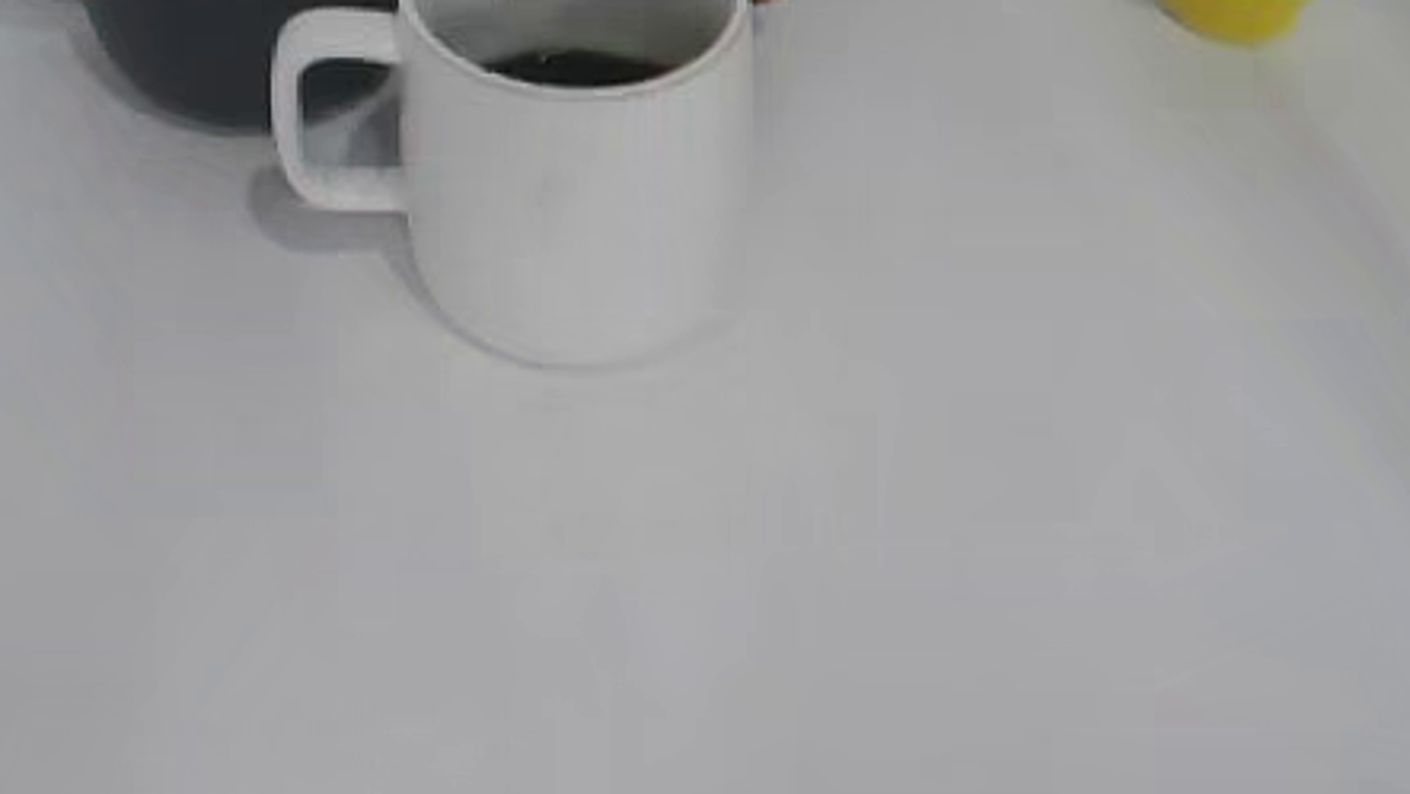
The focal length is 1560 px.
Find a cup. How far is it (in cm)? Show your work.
Location: (572, 132)
Edge pixels: (275, 140), (748, 140)
Size in pixels = 748 − 275 = 473 px
True size ≈ 11.7 cm
Depth = focal length × true size / size in pixels = 1560 × 11.7 / 473 = 38.6 cm
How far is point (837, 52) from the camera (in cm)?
49.6
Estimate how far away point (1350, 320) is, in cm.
45.0
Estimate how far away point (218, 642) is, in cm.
35.9
